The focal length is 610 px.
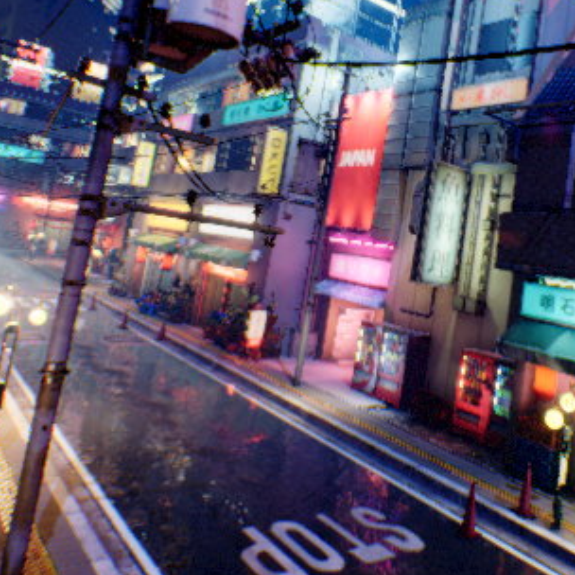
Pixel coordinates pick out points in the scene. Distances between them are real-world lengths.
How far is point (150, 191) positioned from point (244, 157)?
9697mm

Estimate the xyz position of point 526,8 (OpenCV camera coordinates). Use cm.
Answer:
(673, -791, 1535)

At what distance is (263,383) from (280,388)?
681mm

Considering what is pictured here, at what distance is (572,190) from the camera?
36.3 ft

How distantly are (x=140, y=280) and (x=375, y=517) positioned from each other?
86.5 feet

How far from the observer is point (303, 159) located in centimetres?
1764

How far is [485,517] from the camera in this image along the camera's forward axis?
36.3ft

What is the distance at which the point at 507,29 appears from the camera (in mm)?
15980

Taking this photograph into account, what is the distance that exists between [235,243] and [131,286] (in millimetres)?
10856

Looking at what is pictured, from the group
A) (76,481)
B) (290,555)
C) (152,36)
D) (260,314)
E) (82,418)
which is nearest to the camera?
(152,36)

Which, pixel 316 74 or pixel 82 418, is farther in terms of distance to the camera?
pixel 316 74

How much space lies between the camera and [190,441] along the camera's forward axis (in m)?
13.6

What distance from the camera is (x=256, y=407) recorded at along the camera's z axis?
16.7m

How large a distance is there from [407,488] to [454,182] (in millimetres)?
8253

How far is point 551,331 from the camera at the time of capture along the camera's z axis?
11989mm

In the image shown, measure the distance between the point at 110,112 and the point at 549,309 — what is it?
942 centimetres

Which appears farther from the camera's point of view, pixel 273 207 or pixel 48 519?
pixel 273 207

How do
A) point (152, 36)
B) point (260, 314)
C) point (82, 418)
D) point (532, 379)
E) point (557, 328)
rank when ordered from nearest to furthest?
point (152, 36)
point (557, 328)
point (532, 379)
point (82, 418)
point (260, 314)

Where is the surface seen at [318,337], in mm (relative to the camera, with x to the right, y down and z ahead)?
(1322, 1778, 23889)

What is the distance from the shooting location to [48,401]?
22.9ft

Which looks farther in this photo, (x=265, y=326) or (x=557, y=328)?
(x=265, y=326)

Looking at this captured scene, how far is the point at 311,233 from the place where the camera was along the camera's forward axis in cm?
2336

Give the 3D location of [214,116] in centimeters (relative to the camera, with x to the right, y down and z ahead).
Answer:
(-336, -819, 2877)
